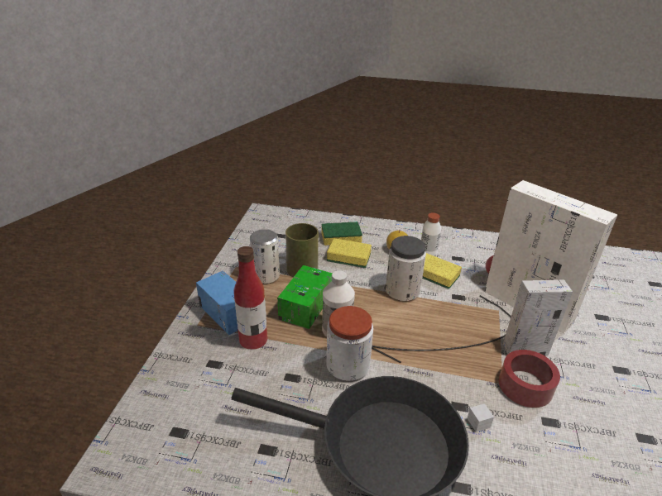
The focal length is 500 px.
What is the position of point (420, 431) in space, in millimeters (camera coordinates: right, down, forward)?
(159, 325, 892)

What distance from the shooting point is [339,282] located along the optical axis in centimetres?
101.0

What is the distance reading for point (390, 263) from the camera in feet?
3.767

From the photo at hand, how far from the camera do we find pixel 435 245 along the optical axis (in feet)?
4.354

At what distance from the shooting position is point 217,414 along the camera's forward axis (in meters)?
0.916

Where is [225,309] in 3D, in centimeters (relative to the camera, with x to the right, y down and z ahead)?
(-22.0, 12.8, 104.6)

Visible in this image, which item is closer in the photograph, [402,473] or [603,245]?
[402,473]

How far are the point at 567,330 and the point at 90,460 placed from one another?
98.1 cm

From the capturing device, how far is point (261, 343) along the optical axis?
41.42 inches

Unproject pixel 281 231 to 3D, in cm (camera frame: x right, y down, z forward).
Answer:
(-14.0, -4.8, 142.9)

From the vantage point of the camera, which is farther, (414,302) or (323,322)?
(414,302)

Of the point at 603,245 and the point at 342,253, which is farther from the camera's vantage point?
the point at 342,253

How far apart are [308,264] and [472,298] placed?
40.4cm

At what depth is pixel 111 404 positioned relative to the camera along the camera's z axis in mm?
1805

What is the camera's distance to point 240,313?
100.0 centimetres

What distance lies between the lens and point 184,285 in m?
2.367

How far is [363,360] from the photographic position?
96.1 centimetres

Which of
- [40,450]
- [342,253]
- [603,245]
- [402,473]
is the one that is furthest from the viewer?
[40,450]

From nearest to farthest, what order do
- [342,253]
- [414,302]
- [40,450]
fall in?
1. [414,302]
2. [342,253]
3. [40,450]

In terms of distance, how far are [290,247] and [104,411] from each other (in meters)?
1.077

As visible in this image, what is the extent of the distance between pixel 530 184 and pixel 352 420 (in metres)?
0.615

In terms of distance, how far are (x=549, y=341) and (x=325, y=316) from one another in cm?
46.3

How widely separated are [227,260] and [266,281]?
0.492ft
